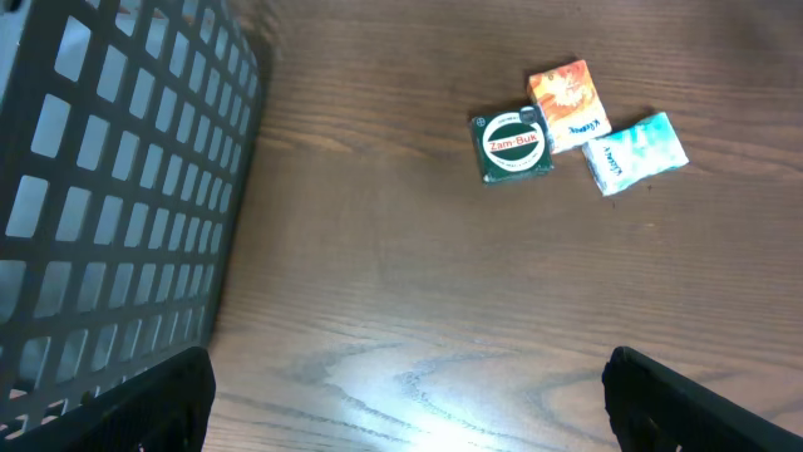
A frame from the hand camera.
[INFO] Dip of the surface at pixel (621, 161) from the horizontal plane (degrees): 9°
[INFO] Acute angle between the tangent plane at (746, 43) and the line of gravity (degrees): 90°
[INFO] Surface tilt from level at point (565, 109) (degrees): 7°
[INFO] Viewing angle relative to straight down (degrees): 8°
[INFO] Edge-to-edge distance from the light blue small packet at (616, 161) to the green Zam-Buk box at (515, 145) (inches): 1.1 in
